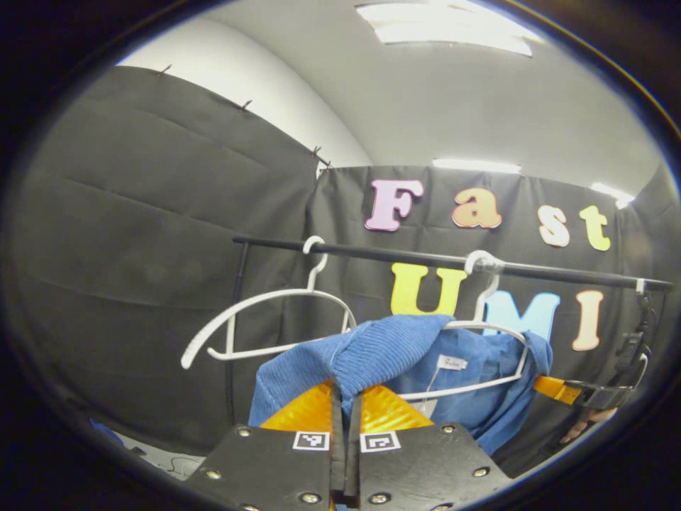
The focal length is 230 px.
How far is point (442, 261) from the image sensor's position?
12.34 inches

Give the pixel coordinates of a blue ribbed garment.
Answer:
(381, 355)

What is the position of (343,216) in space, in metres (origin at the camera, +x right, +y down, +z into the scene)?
(0.019, -0.265, 1.349)

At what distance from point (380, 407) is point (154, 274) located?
37.62 inches

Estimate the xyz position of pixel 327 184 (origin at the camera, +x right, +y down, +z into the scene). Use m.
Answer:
(-0.092, -0.558, 1.490)

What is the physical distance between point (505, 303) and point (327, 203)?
1.21 meters

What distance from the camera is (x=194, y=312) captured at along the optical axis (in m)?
0.81

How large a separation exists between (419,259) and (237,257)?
3.073 ft

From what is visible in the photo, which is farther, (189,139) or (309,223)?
(309,223)

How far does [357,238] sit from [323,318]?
0.53 meters

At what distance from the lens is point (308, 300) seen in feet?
3.83

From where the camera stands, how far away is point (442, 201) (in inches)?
44.20

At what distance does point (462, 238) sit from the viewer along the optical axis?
1.01 m

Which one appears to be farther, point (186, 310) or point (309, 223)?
point (309, 223)

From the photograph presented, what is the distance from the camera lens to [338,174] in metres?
1.49

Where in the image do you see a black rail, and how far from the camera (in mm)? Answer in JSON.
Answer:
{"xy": [403, 254], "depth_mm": 347}

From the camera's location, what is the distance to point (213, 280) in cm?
90.4

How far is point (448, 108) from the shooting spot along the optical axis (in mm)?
1771

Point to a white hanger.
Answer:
[479, 325]

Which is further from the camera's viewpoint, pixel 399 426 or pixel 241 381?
pixel 241 381
